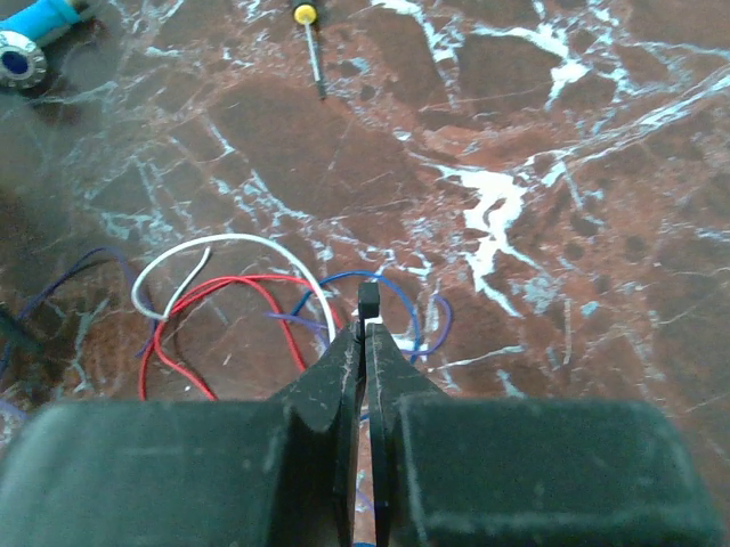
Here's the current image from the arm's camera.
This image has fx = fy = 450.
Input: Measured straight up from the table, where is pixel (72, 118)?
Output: 0.0 cm.
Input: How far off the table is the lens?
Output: 20.6 cm.
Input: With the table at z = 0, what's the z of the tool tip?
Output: 6.6 cm.
